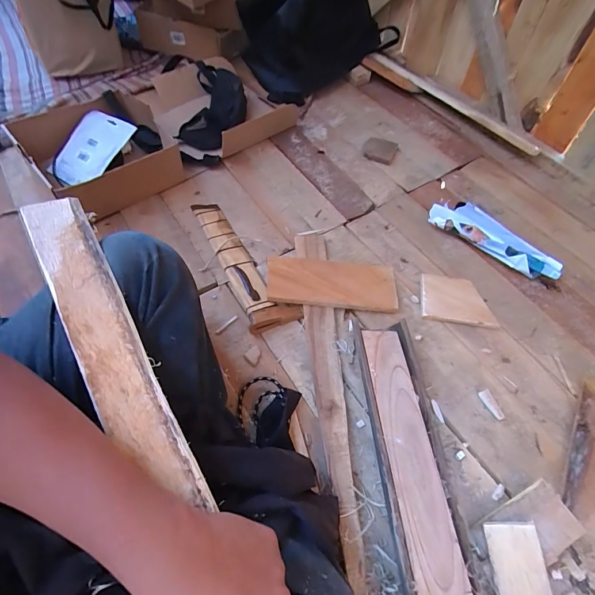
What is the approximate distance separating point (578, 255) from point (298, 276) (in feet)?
2.03

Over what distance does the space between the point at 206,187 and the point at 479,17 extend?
806 millimetres

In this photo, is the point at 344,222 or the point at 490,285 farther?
the point at 344,222

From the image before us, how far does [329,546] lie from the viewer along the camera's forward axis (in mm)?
358

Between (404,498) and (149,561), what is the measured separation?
0.33 meters

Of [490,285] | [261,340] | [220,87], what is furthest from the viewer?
[220,87]

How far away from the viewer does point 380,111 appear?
1.02 m

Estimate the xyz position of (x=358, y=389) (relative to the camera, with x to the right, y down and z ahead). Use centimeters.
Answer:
(10.0, 15.1, 58.6)

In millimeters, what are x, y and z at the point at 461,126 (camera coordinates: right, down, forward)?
(454, -471, 985)

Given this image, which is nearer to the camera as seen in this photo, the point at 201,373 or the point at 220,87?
the point at 201,373

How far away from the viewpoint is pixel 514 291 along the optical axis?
0.70 meters

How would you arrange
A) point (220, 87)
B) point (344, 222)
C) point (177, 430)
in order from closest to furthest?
1. point (177, 430)
2. point (344, 222)
3. point (220, 87)

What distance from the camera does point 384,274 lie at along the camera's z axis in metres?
0.69

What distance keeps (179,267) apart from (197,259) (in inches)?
12.50

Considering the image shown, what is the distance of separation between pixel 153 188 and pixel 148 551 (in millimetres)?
739

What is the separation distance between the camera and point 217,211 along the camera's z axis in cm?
77.2

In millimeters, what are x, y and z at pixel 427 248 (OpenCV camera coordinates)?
(272, -102, 748)

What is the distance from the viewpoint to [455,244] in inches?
29.62

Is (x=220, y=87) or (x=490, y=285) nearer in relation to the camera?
(x=490, y=285)

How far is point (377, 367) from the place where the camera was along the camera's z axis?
1.801 ft

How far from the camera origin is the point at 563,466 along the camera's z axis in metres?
0.53

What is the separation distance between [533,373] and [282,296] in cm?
45.4

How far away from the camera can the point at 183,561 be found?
0.23 metres
